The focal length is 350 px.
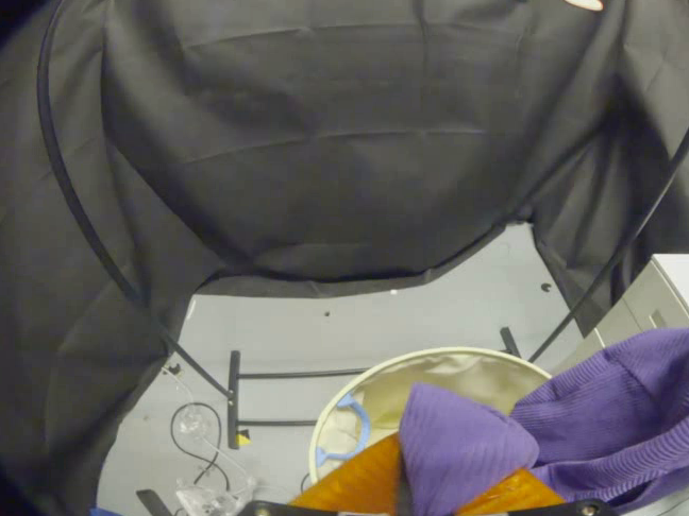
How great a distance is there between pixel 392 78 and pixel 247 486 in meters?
1.38

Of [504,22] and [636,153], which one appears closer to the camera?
[504,22]

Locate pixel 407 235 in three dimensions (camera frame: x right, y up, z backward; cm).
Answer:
(20.9, 8.7, -111.4)

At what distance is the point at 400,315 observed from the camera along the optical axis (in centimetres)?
116.2

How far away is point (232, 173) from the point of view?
0.91 m

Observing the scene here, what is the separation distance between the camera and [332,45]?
69.3cm

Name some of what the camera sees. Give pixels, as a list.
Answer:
- round beige laundry hamper (477, 359)
- black metal stand (234, 395)
- purple knit garment (645, 407)

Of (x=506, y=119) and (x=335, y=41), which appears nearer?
(x=335, y=41)

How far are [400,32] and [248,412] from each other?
131.4cm

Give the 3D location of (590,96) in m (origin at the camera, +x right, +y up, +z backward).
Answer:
(0.781, 0.640, -0.790)

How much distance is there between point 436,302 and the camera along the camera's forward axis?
3.904 feet

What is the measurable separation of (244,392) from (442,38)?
4.356 feet

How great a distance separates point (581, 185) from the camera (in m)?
1.02

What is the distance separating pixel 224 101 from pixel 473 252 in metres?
1.05

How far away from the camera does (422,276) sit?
124.3 cm

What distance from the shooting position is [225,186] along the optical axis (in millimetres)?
939

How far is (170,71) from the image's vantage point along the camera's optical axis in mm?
677
